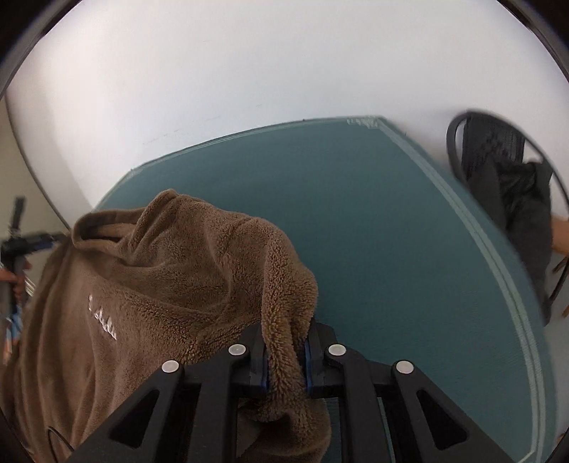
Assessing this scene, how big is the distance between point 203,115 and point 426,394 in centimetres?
71.6

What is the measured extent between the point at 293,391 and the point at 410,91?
2.241ft

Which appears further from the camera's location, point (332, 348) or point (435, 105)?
point (435, 105)

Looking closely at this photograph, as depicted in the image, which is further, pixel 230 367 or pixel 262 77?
pixel 262 77

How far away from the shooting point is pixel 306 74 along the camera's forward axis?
43.7 cm

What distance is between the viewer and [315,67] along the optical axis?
418 millimetres

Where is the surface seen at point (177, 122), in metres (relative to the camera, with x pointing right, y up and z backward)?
(-0.332, 0.386, -0.540)

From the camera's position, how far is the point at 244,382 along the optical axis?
2.47 inches

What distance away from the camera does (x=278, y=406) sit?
0.064 m

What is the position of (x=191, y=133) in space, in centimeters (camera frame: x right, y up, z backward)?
(-29.3, 35.4, -57.0)

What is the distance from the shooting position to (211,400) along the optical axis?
0.049 m

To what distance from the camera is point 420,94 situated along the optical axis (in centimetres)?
41.6

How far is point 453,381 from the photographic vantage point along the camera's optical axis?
0.107 m

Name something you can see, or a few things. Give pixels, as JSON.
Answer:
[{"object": "brown fleece garment", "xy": [171, 285]}, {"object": "teal mat", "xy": [373, 221]}, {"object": "black chair", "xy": [490, 138]}]

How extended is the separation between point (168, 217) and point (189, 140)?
557 millimetres

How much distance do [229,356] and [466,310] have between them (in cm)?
19.3

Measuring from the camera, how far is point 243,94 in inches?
19.47
